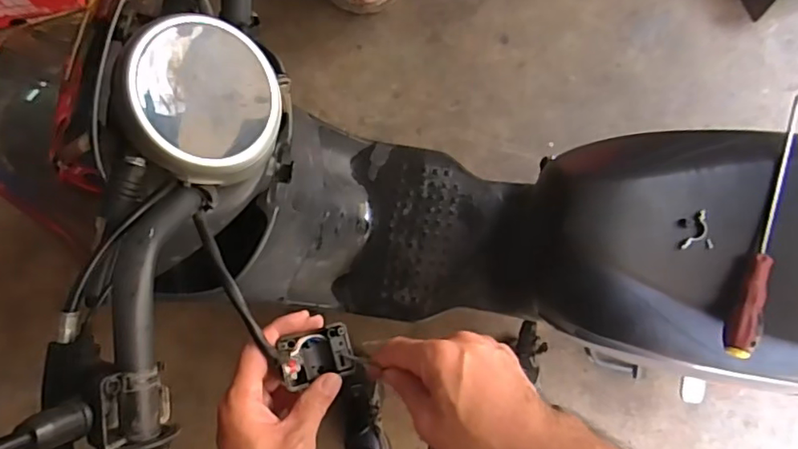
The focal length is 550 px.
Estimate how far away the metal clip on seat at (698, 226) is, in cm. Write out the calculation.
Edge pixels: (705, 209), (705, 248)
Actual size: about 4.5 cm
Apparent size = 248 - 209 = 39 px
Distance from the camera = focal length * actual size / apparent size = 550 * 4.5 / 39 = 63.5 cm
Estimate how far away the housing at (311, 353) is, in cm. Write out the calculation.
Edge pixels: (280, 367), (352, 348)
Actual size: about 5.8 cm
Apparent size = sqrt((352 - 280)^2 + (367 - 348)^2) = 74 px
Distance from the camera = focal length * actual size / apparent size = 550 * 5.8 / 74 = 43.1 cm
